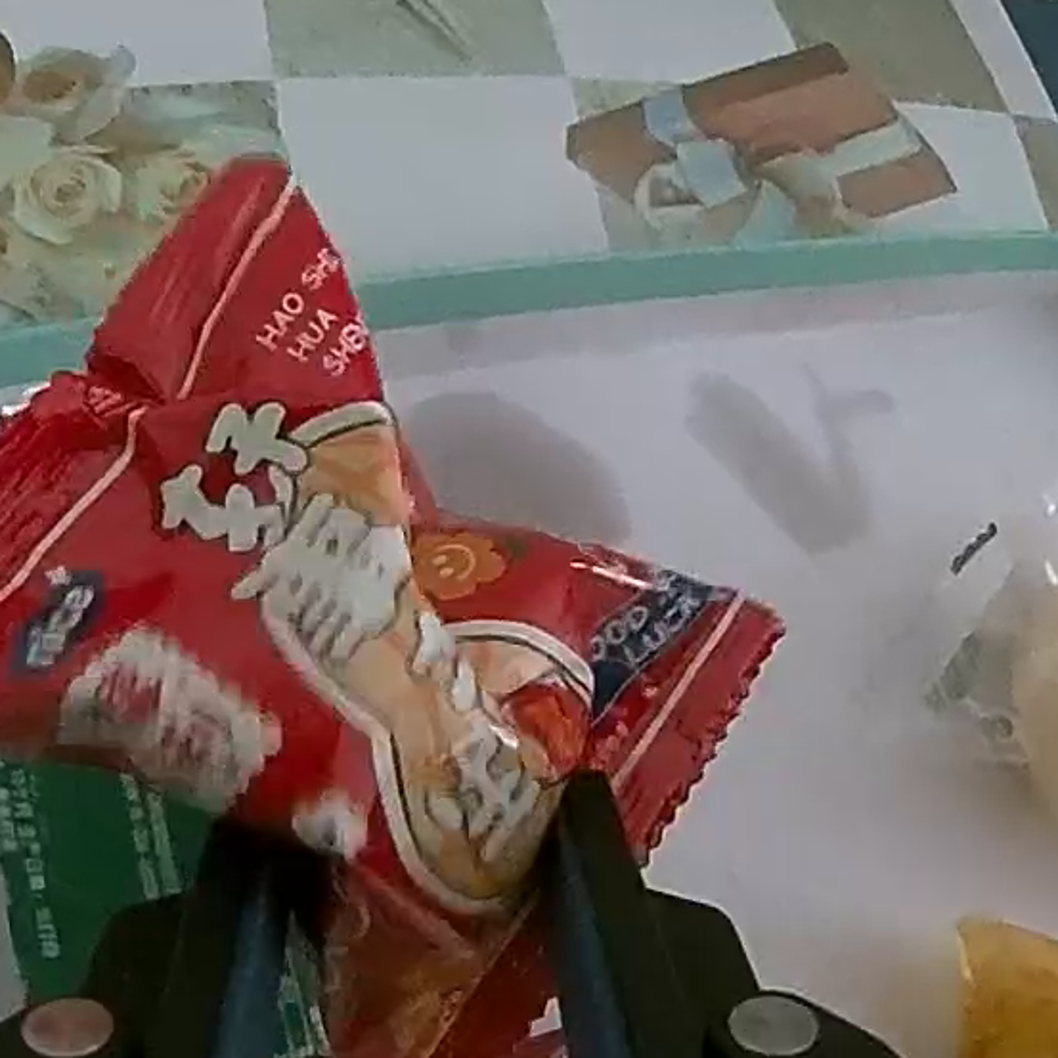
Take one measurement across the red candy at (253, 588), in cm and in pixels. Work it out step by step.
Real size ≈ 6.0 cm
Opposite edges: (21, 405), (547, 820)
Apparent size = √((547 - 21)² + (820 - 405)²) = 670 px
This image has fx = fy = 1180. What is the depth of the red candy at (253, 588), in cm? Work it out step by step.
Distance = focal length × real size / apparent size = 1180 × 6.0 / 670 = 10.6 cm
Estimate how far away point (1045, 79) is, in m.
0.295
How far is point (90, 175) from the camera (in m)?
0.226
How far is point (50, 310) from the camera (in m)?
0.214
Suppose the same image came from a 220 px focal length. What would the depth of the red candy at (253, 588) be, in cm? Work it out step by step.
Distance = focal length × real size / apparent size = 220 × 6.0 / 670 = 2.0 cm
